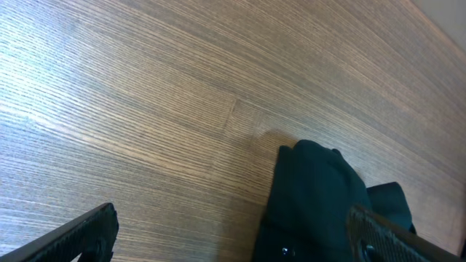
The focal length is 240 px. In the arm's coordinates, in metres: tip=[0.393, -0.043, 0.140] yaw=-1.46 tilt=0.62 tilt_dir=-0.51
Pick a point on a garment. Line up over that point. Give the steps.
Garment: at (317, 185)
Spot straight below the gripper: (173, 169)
Offset right in the picture ≈ 0.139 m
Offset up in the picture ≈ -0.016 m
Picture right, in the arm's axes = (cos(yaw), sin(yaw)) = (cos(-1.46), sin(-1.46)) = (0.111, -0.994)
Picture up, in the arm's axes = (-sin(yaw), cos(yaw)) = (0.994, 0.111)
Move = offset right × picture right + offset up × picture up = 0.139 × (0.111, -0.994) + (-0.016) × (0.994, 0.111) = (0.000, -0.140) m
Goal = tip + move = (0.393, -0.043) + (0.000, -0.140) = (0.393, -0.183) m
Length of the move = √(0.000² + (-0.140)²) = 0.140 m
Lined up already (within 0.02 m)? 0.140 ≥ 0.02, so no
